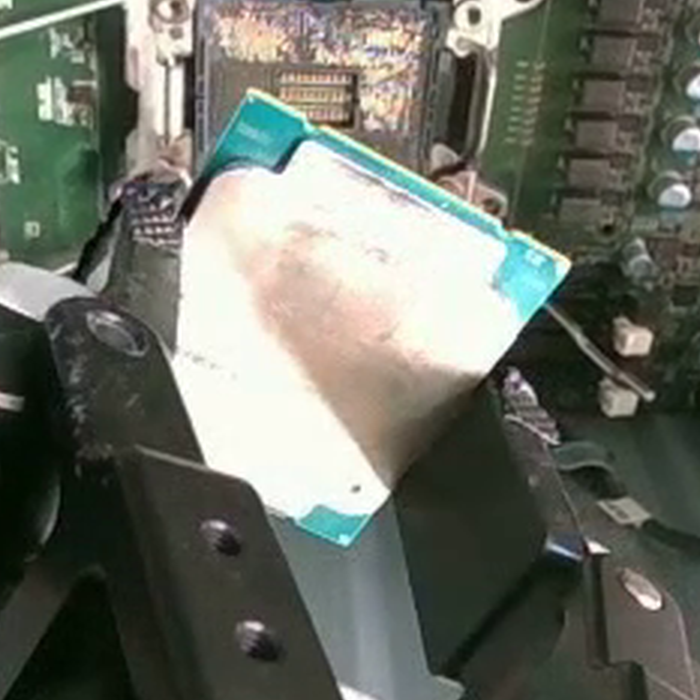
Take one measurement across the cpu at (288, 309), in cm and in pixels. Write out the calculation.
Actual size ≈ 3.8 cm
Opposite edges: (181, 248), (449, 402)
Size in the image = √((449 − 181)² + (402 − 248)²) = 309 px
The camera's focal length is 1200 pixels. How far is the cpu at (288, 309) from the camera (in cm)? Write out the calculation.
Distance from the camera = focal length × actual size / size in the image = 1200 × 3.8 / 309 = 14.8 cm
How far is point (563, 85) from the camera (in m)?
0.291
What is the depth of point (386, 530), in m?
0.309
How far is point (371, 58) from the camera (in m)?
0.283
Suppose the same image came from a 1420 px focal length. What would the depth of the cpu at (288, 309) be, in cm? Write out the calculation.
Distance from the camera = focal length × actual size / size in the image = 1420 × 3.8 / 309 = 17.5 cm
